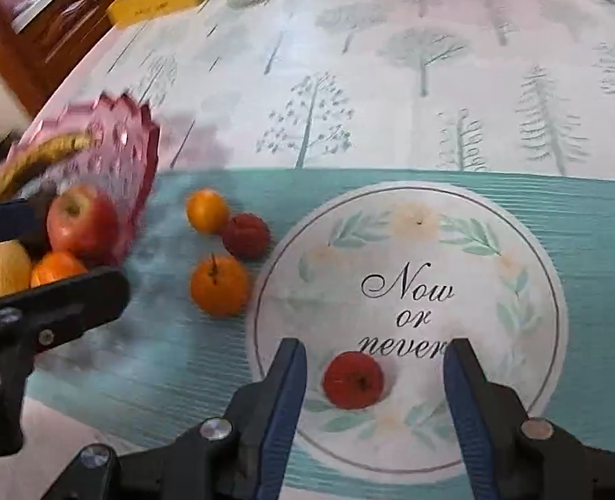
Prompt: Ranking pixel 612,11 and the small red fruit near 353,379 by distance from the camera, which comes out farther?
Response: pixel 612,11

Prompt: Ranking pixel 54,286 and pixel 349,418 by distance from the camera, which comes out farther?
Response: pixel 349,418

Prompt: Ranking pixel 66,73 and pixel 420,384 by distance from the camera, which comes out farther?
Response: pixel 66,73

